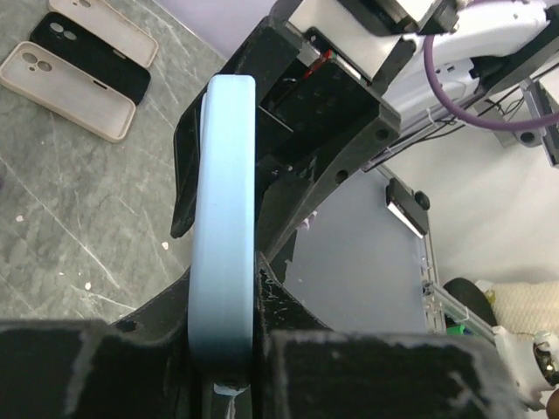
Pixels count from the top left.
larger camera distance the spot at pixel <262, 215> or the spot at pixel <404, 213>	spot at pixel <404, 213>
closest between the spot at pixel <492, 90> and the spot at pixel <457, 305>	spot at pixel <492, 90>
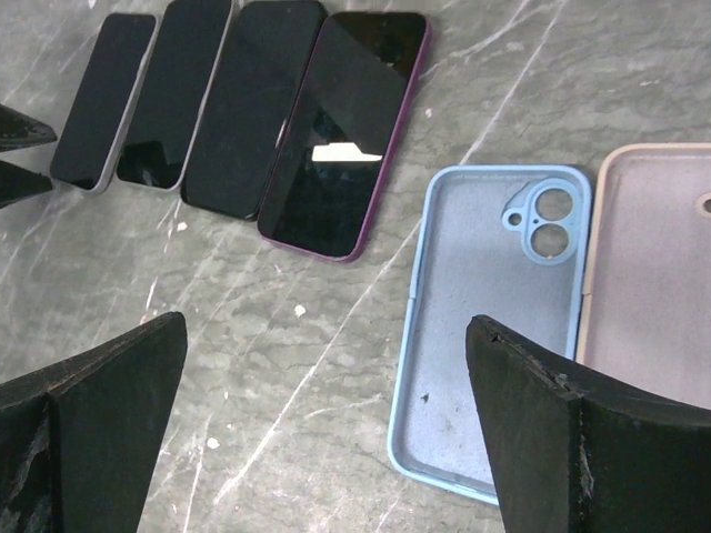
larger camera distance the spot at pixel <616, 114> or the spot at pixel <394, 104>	spot at pixel <394, 104>
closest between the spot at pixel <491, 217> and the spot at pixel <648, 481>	spot at pixel <648, 481>
